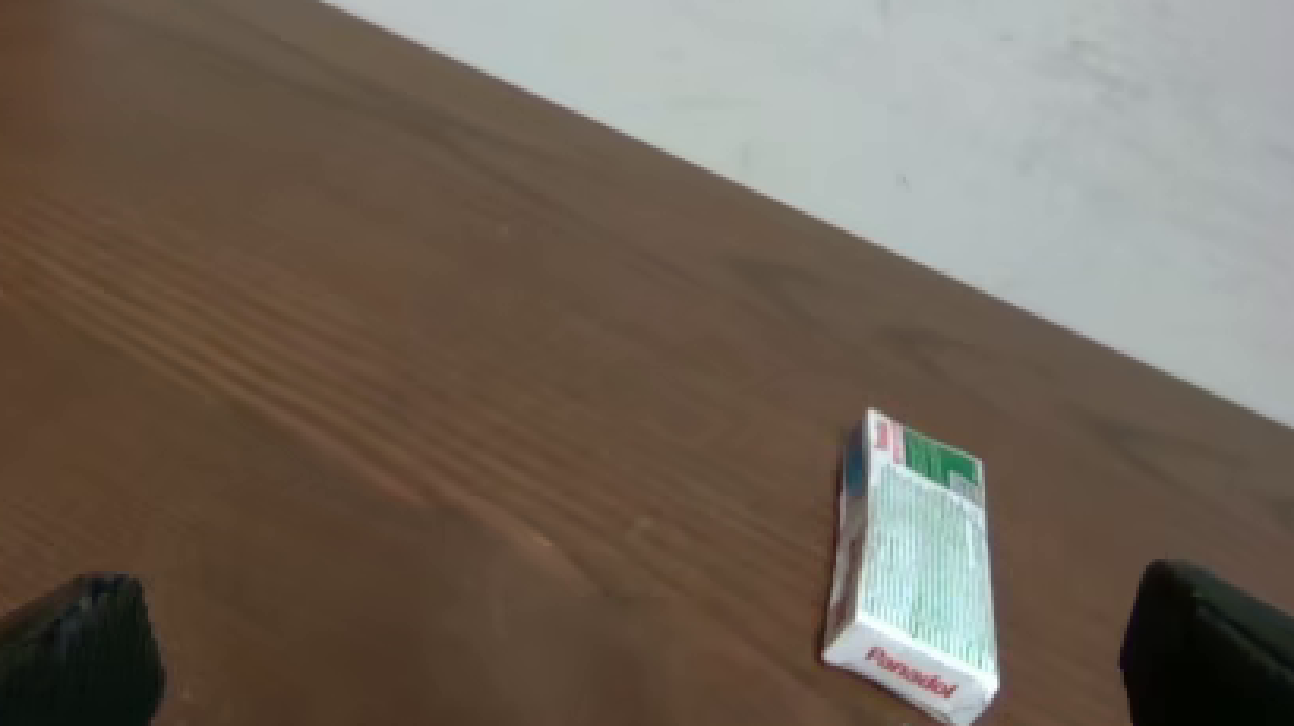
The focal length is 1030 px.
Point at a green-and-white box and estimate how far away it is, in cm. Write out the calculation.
Location: (913, 598)
Endpoints: (839, 560), (989, 577)
Span in pixels = √((989 − 839)² + (577 − 560)²) = 151 px
Physical span ≈ 5.2 cm
Distance from the camera = focal length × physical span ÷ span in pixels = 1030 × 5.2 ÷ 151 = 35.5 cm
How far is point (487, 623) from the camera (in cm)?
30.2
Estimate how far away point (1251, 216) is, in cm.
55.6
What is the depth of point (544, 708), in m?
0.284
